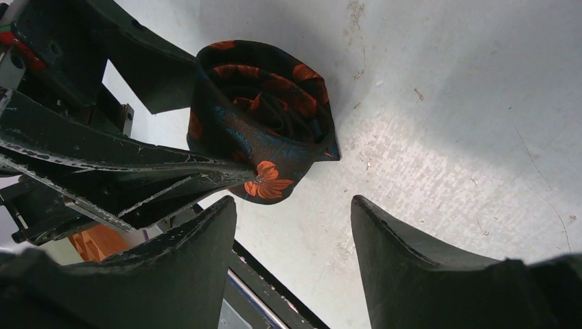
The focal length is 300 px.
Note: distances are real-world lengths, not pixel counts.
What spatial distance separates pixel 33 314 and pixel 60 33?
16.3 centimetres

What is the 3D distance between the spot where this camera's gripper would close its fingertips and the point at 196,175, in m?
0.058

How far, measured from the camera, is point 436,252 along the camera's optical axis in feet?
0.246

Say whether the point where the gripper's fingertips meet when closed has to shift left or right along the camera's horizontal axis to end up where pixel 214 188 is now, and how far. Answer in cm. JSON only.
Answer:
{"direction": "left", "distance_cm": 4.8}

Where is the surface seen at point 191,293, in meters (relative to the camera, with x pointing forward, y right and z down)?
(0.085, -0.030, 0.037)

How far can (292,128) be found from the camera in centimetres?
17.8

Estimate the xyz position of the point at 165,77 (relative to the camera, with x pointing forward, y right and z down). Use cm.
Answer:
(20.0, -8.7, -6.0)

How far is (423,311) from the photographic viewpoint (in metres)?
0.066

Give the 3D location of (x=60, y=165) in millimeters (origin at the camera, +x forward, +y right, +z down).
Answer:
(127, -102, 0)

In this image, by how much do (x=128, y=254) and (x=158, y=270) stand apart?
1.9 cm

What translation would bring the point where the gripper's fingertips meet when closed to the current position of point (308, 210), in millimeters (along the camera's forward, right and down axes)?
(95, 13, 19)

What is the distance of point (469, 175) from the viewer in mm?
155

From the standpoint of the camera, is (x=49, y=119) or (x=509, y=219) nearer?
(x=49, y=119)

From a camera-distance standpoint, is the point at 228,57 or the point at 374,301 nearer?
the point at 374,301

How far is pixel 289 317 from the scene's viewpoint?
1.082 ft

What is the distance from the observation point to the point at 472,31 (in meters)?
0.130

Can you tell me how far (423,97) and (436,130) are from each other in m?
0.019

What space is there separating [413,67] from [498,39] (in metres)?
0.037

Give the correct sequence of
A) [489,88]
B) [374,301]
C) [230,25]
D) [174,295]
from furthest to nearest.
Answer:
[230,25] > [489,88] > [374,301] > [174,295]

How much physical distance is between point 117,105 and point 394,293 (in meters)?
0.219

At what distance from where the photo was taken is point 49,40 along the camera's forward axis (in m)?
0.141

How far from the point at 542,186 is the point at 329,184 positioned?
0.122 metres

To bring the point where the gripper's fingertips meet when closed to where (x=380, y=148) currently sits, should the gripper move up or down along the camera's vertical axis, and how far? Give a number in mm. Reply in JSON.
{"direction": "up", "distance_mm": 28}

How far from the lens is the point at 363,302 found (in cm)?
24.7

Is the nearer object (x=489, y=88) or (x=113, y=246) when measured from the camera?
(x=489, y=88)

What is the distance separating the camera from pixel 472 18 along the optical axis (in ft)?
0.421

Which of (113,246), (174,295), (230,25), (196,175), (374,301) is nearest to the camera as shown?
(174,295)
